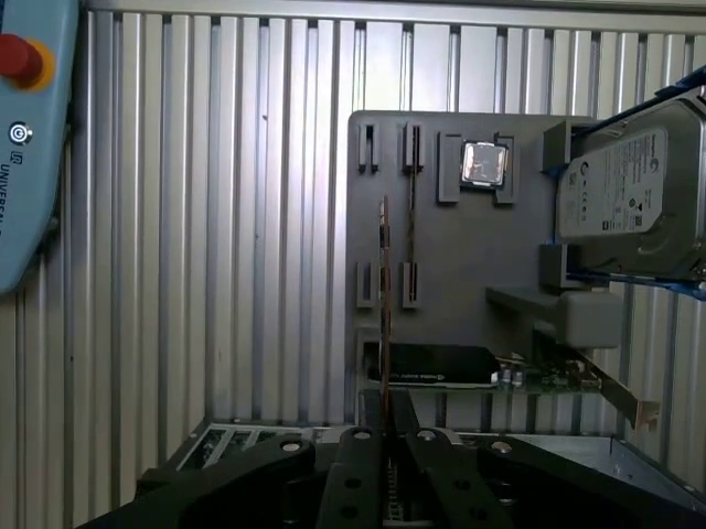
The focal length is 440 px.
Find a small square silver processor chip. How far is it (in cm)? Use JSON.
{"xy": [483, 162], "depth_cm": 34.3}
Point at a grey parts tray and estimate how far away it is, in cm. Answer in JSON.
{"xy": [479, 237], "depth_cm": 35.8}
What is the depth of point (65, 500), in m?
0.369
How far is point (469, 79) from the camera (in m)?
0.358
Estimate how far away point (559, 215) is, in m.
0.347
